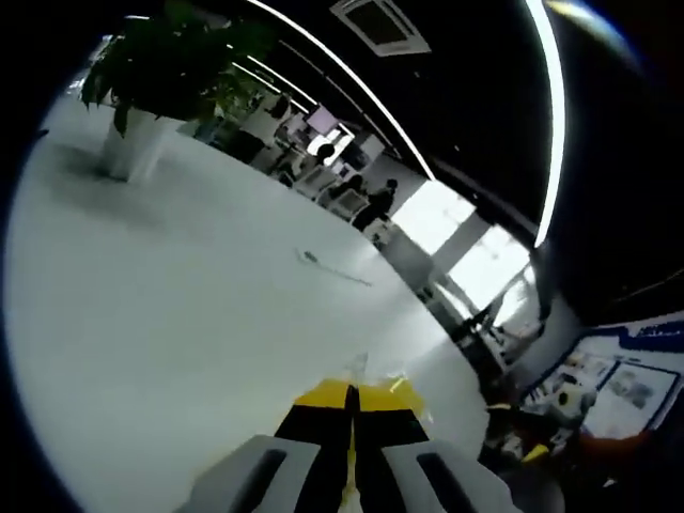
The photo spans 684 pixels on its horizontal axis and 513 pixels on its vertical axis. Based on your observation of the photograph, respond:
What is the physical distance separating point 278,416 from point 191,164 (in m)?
0.612

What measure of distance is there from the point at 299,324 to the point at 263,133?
8.065ft

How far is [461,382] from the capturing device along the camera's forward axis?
604 mm

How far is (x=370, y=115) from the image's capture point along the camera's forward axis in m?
4.410

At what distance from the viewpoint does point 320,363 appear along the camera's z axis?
28.7 cm

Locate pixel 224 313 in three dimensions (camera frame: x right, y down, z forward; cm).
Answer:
(-15.1, 4.0, 23.3)

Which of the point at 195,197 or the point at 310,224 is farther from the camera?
the point at 310,224

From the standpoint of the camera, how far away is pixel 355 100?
4.055 meters

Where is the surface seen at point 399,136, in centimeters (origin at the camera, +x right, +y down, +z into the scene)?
(112.0, -353.1, 469.4)

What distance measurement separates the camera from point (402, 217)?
5.532 metres

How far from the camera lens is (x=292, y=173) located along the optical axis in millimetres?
2353

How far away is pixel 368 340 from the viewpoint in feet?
1.402

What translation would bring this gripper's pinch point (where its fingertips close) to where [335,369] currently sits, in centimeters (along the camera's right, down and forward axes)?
(-2.3, 7.4, 17.4)

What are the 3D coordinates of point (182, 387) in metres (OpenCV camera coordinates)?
(-0.144, 0.090, 0.133)

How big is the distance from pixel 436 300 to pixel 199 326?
2.396 m

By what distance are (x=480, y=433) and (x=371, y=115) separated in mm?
5886

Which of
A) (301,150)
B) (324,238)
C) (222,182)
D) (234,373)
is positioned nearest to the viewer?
(234,373)

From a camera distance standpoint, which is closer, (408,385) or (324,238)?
(408,385)

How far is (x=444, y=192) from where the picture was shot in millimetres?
5052

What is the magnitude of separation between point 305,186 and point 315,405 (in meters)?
2.644

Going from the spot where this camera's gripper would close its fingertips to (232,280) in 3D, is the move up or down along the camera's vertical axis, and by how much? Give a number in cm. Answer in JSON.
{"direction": "up", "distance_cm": 4.9}

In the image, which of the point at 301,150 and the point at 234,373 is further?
the point at 301,150

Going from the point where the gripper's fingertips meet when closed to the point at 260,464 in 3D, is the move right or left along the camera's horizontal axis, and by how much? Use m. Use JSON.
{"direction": "left", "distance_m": 0.024}

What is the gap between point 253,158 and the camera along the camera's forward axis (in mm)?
2155

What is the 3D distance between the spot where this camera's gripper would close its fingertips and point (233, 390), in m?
0.130

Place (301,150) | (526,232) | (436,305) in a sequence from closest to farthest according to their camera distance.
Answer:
(436,305)
(301,150)
(526,232)

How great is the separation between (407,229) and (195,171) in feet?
17.582
